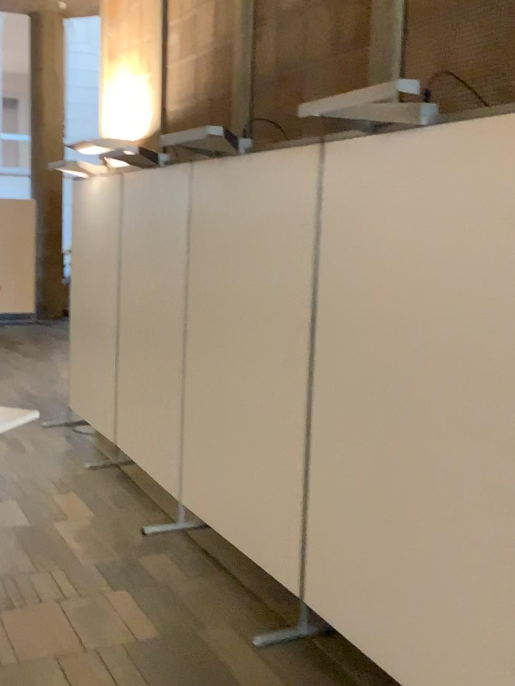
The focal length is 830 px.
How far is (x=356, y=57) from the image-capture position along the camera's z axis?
3334 mm

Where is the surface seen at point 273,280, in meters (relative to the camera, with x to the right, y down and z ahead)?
(0.07, -0.26, 3.49)

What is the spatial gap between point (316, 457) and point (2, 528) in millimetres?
1917

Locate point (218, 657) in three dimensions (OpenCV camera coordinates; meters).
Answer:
(-0.15, 1.17, 3.14)

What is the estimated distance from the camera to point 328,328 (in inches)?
123

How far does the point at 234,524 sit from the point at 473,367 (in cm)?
184

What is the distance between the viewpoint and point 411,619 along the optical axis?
273 cm

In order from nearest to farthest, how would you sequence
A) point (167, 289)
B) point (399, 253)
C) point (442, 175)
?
1. point (442, 175)
2. point (399, 253)
3. point (167, 289)

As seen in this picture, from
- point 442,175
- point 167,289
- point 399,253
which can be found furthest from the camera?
point 167,289

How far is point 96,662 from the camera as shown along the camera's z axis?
307 cm

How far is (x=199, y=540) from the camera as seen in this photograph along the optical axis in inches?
170

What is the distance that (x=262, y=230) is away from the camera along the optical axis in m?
3.57

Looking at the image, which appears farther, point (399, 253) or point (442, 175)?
point (399, 253)

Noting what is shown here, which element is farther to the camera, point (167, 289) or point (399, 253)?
point (167, 289)

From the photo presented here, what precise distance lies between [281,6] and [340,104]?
65.1 inches

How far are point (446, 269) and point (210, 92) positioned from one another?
2459 millimetres

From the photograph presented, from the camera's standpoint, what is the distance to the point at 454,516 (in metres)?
2.52

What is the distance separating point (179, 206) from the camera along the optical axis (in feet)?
14.2

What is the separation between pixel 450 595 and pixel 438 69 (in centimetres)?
173

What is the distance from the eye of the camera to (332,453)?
312 cm

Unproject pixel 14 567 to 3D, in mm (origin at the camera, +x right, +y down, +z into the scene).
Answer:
(-1124, 1040, 3844)

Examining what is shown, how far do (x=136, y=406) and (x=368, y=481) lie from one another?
2.28m
